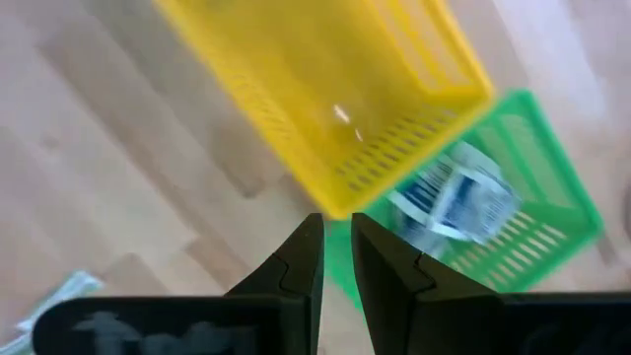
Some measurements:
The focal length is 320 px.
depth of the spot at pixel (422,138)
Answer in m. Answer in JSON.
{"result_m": 0.186}
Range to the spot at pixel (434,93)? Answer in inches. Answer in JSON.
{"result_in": 8.4}
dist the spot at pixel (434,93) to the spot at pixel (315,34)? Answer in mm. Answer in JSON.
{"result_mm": 87}
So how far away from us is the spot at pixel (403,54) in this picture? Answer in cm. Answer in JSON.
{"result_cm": 21.2}
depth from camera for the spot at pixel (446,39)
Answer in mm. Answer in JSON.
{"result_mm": 172}
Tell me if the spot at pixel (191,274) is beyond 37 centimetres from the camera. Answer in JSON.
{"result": false}
